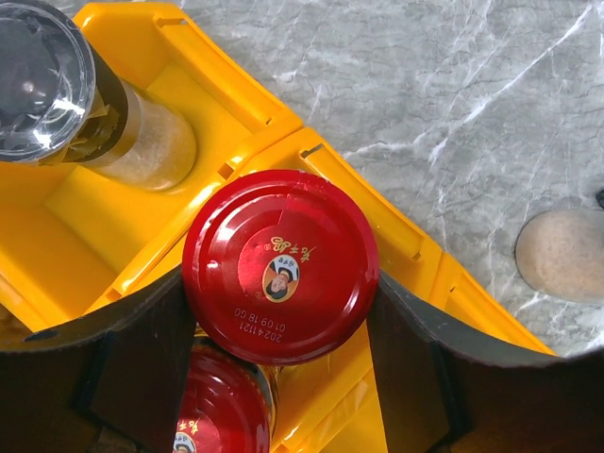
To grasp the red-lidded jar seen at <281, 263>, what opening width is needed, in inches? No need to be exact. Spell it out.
Three inches.
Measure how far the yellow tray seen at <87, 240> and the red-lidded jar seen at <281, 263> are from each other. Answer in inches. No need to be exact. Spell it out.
Eight inches.
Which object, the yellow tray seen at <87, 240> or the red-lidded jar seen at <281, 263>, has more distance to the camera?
The yellow tray.
